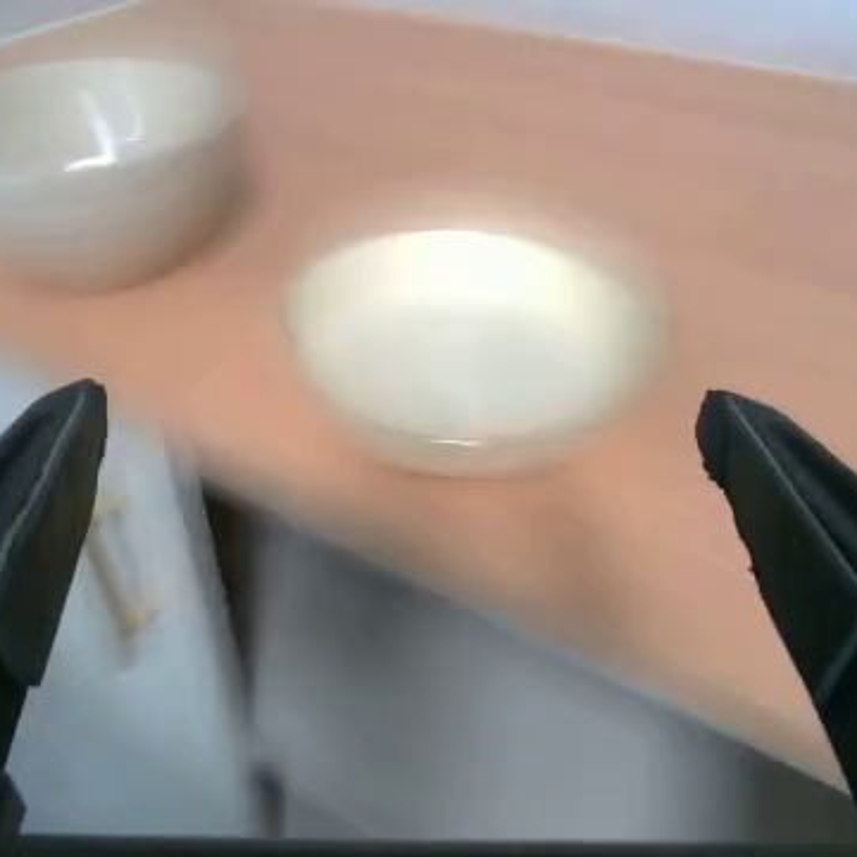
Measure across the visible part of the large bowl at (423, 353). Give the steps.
Actual size ≈ 12.6 cm
Edge pixels: (296, 353), (655, 353)
Size in the image = 655 - 296 = 359 px
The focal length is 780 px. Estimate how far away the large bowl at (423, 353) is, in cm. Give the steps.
Depth = focal length * actual size / size in the image = 780 * 12.6 / 359 = 27.4 cm
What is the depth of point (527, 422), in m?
0.24
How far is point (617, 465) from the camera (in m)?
0.23
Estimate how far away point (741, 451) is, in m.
0.11
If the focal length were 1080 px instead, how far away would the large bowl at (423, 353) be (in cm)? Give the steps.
Depth = focal length * actual size / size in the image = 1080 * 12.6 / 359 = 37.9 cm
